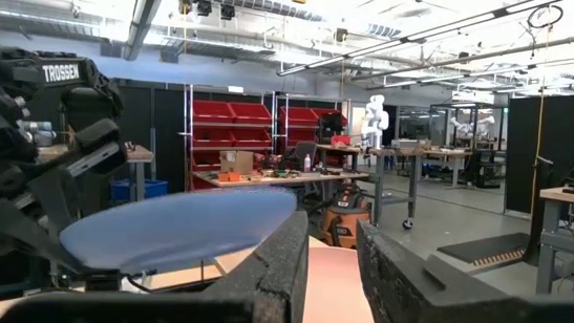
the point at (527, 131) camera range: 3.530 m
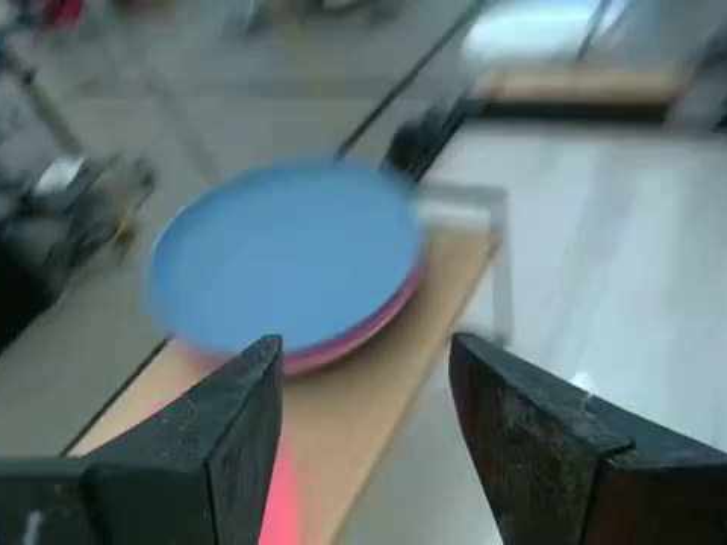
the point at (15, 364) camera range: 1.942 m
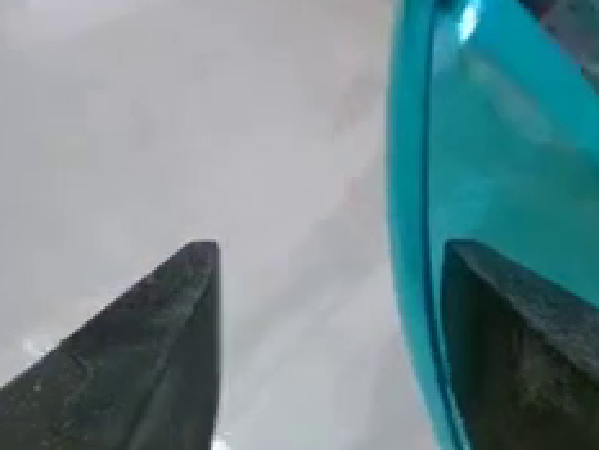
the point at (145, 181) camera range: 0.348 m
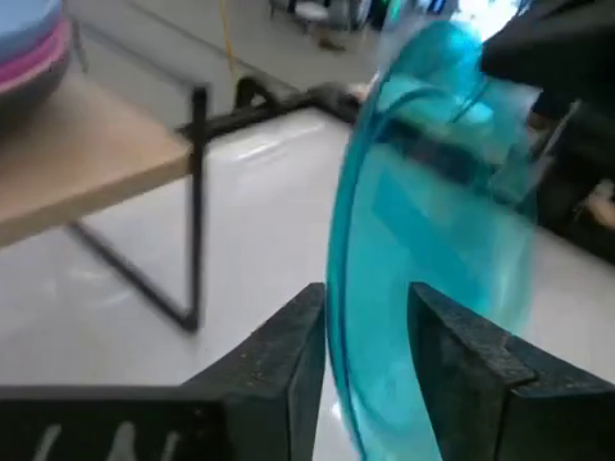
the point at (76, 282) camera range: 0.324 m
